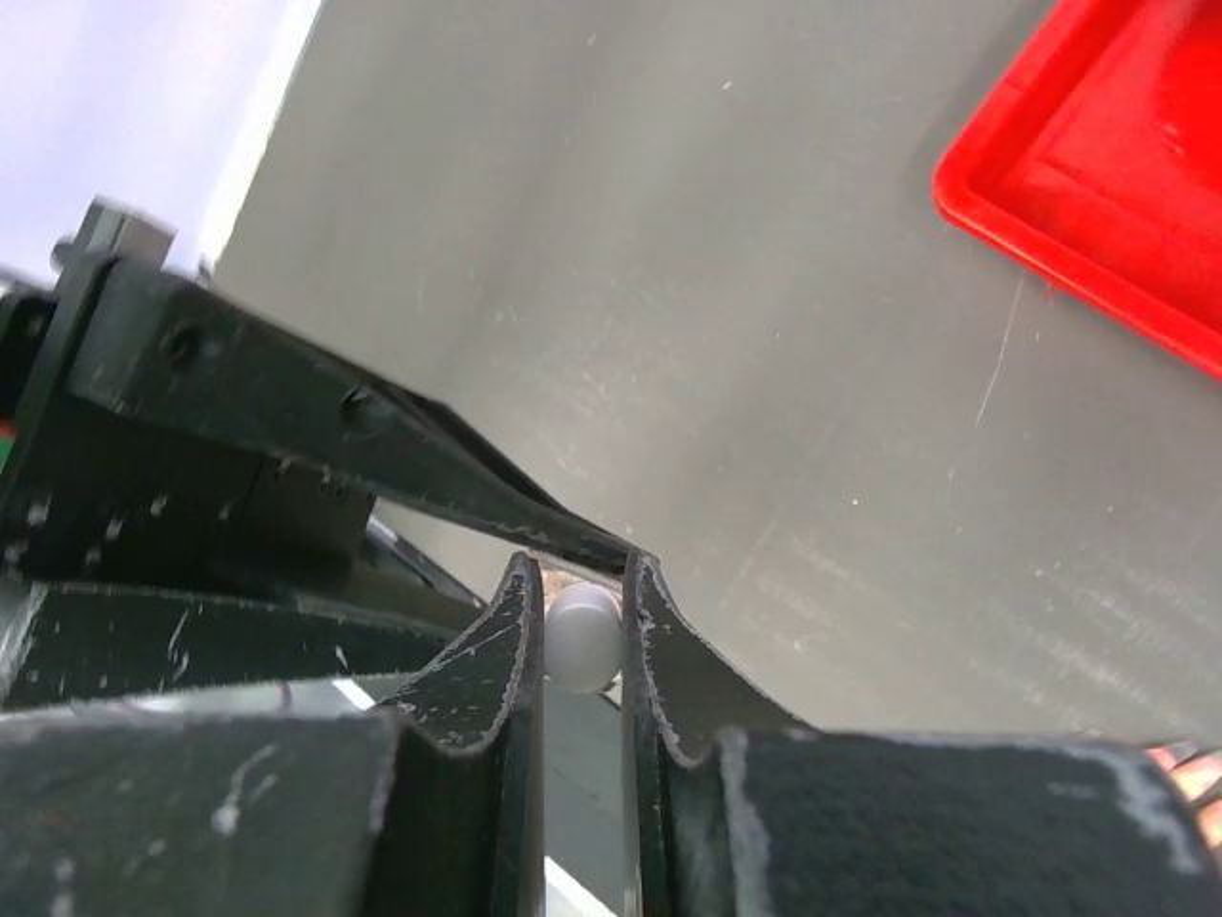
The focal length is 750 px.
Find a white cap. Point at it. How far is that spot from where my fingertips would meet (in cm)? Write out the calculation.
Where the fingertips would meet: at (592, 566), depth ≈ 14.9 cm
White cap: at (587, 637), depth ≈ 13.4 cm
Forward = object depth - fingertip depth = 13.4 - 14.9 = -1.5 cm
Right of the fingertips ≈ -0.1 cm
Down from the fingertips ≈ 1.1 cm
Total distance = √(forward² + right² + down²) = √((-1.5)² + (-0.1)² + 1.1²) = 1.9 cm
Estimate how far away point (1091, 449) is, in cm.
39.0
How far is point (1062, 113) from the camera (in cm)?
39.4
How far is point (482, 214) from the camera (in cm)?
53.5
